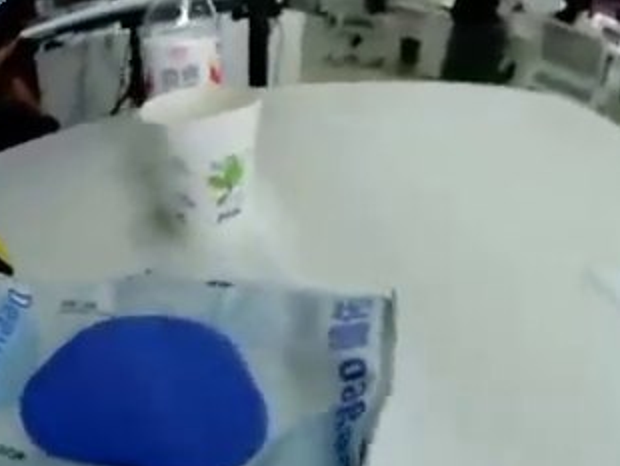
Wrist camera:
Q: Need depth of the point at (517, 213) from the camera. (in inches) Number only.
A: 12.1
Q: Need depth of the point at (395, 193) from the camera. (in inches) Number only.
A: 12.4
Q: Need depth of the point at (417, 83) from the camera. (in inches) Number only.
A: 25.4
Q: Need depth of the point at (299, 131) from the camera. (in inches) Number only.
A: 16.4
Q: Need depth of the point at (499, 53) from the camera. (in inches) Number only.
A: 119.0
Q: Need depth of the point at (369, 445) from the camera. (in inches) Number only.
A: 5.4
